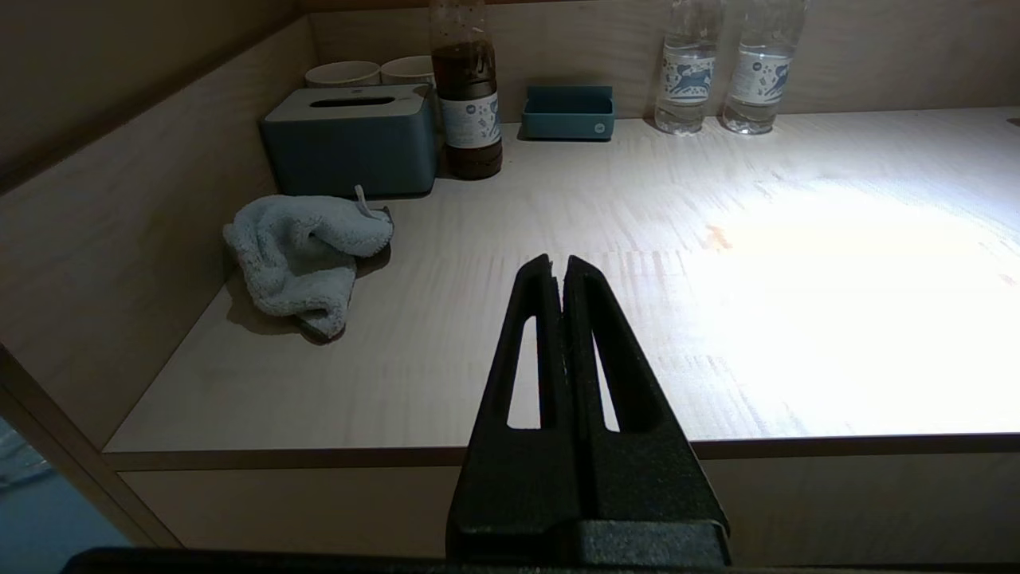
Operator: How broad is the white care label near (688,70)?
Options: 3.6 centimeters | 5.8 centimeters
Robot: 5.8 centimeters
